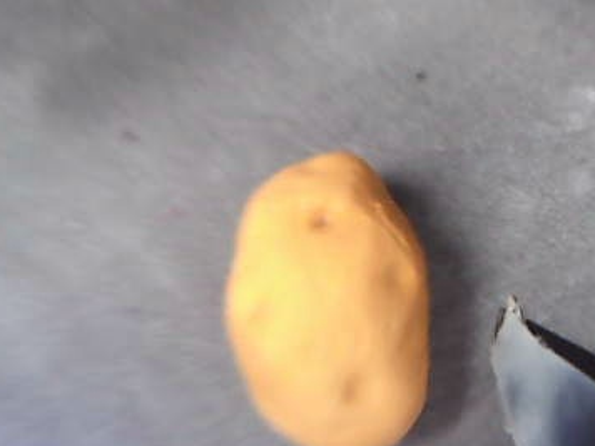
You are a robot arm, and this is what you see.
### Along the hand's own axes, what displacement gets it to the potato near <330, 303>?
Right 2.7 cm, down 3.6 cm, forward 7.0 cm

